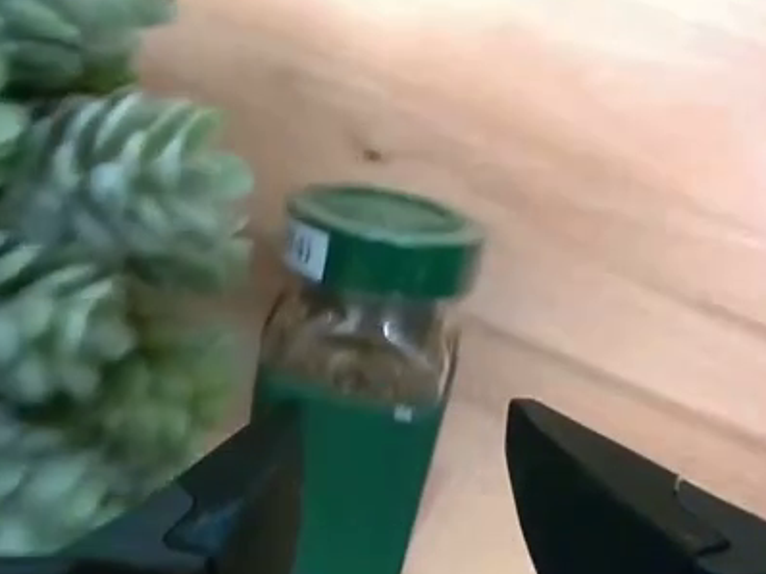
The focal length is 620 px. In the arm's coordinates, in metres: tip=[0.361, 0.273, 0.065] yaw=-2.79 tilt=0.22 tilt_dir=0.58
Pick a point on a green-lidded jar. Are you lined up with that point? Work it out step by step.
Green-lidded jar: at (382, 249)
Where the gripper would land: (428, 367)
Error right in the image ≈ -0.010 m
Error up in the image ≈ 0.025 m
Image right, in the arm's axes = (cos(yaw), sin(yaw)) = (cos(-2.79), sin(-2.79)) = (-0.939, -0.344)
Image up, in the arm's axes = (-sin(yaw), cos(yaw)) = (0.344, -0.939)
Move = error right * image right + error up * image up = -0.010 * (-0.939, -0.344) + 0.025 * (0.344, -0.939) = (0.018, -0.020) m
Goal = tip + move = (0.361, 0.273) + (0.018, -0.020) = (0.379, 0.253) m
Distance to move = sqrt(0.018^2 + (-0.020)^2) = 0.027 m
Lined up (within 0.02 m)? 0.027 >= 0.02, so no
